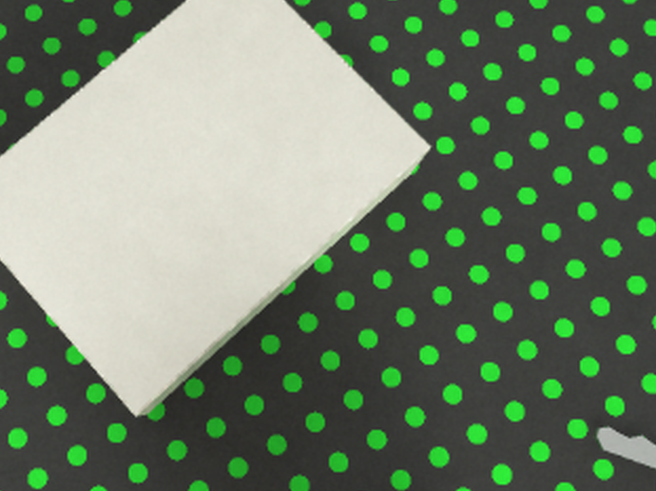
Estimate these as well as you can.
Checking: how far is the box located at (x=190, y=184) from my camera right now?
253 mm.

Checking: how far is the point at (x=182, y=331) from my camera right now?
245 mm.

Checking: how far is the point at (x=70, y=79) from my camera right now?
290 mm.

Checking: how far is the point at (x=313, y=1) from my camera right now?
305 mm.

Checking: how far is the point at (x=585, y=49) from my camera right now?
312 mm.

Checking: how far is the point at (x=239, y=334) from my camera right now?
282 mm.

Estimate the distance from the camera to the point at (x=136, y=178).
251 mm.

the depth at the point at (x=296, y=344)?
283 mm.

